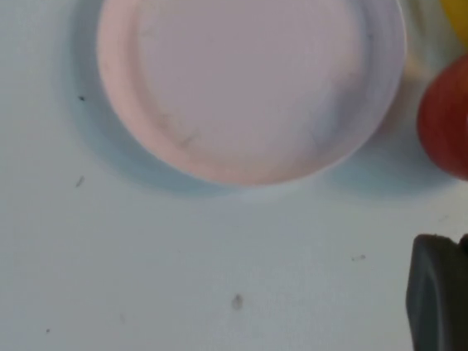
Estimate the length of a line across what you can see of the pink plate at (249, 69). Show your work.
Actual size ≈ 18.6 cm
Opposite edges: (99, 73), (401, 73)
Apparent size = 401 - 99 = 302 px
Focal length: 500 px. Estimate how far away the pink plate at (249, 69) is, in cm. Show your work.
Distance = focal length × actual size / apparent size = 500 × 18.6 / 302 = 30.8 cm
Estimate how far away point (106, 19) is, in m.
0.307
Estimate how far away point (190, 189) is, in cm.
30.5
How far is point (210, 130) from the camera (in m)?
0.311
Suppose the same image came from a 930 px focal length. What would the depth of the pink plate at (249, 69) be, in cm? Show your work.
Distance = focal length × actual size / apparent size = 930 × 18.6 / 302 = 57.3 cm
